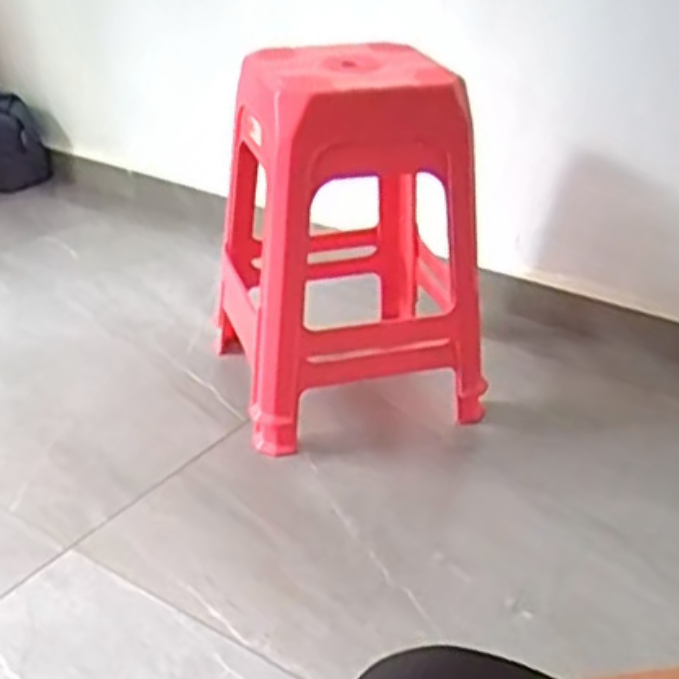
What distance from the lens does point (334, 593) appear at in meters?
1.133

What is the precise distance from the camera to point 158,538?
1.205m

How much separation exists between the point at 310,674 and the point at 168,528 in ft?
1.029

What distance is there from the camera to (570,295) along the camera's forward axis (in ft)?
5.539

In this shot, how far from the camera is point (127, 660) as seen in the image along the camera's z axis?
101.8 cm

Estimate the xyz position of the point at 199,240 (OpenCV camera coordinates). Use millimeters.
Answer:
(-341, -241, 2298)

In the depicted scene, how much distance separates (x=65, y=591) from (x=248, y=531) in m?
0.238

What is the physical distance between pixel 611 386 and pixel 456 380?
306 millimetres

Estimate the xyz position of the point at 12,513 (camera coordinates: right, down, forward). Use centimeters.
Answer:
(-43.7, 23.3, 124.3)

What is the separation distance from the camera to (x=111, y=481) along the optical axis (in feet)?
4.295

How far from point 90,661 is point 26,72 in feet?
6.496

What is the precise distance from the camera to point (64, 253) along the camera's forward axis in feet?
6.744

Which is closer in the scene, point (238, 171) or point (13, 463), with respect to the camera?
point (13, 463)

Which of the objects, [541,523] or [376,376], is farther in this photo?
[376,376]

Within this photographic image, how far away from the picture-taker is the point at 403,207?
5.276ft

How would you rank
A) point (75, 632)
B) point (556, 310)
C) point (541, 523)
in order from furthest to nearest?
point (556, 310), point (541, 523), point (75, 632)

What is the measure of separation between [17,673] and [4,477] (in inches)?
14.64

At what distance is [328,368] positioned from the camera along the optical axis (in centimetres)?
134.1

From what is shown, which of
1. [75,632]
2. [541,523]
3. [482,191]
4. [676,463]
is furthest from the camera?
[482,191]

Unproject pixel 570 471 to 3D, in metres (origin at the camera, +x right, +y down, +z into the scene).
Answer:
(0.333, 0.190, 1.356)

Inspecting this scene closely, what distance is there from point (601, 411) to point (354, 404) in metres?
0.395

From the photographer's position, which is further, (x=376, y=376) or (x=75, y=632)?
(x=376, y=376)

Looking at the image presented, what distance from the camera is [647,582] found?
1157 millimetres
